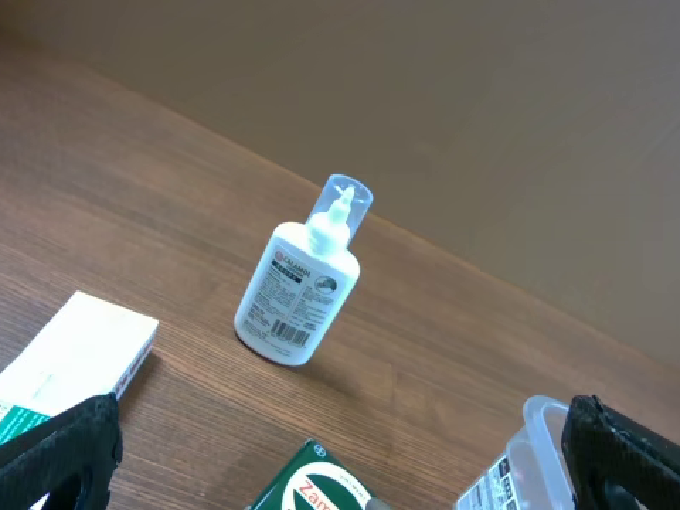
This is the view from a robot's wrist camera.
Check if the surface at column 669, row 462 is closer to camera than the surface at column 227, row 360. Write 1 for yes and 0 for no. Answer: 1
please estimate depth for the surface at column 91, row 99
Use millimeters. Tell me briefly. Answer: 532 mm.
In terms of distance to the camera, which is greater: the surface at column 662, row 99 or the surface at column 665, row 384? Answer in a sentence. Answer: My answer is the surface at column 665, row 384.
What distance is the surface at column 276, row 89 from the camera at, in millimeters? Answer in a sentence. Answer: The surface at column 276, row 89 sits about 576 mm away.
